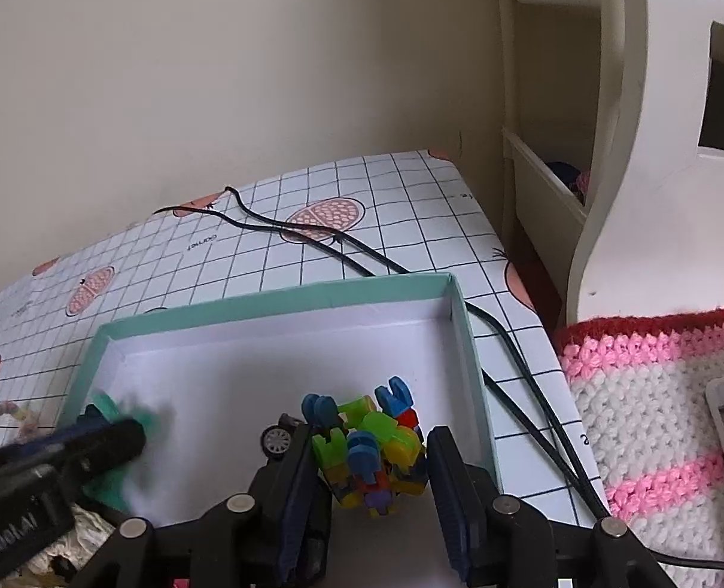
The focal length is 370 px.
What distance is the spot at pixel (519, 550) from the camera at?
~2.2 in

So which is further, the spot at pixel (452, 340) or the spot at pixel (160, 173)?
the spot at pixel (160, 173)

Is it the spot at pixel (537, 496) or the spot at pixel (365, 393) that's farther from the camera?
the spot at pixel (365, 393)

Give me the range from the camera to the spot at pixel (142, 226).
~14.9 in

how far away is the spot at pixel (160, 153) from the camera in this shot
~15.3 in

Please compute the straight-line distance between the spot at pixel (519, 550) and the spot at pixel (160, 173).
~19.7 in

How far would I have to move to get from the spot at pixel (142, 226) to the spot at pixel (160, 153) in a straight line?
~3.8 in

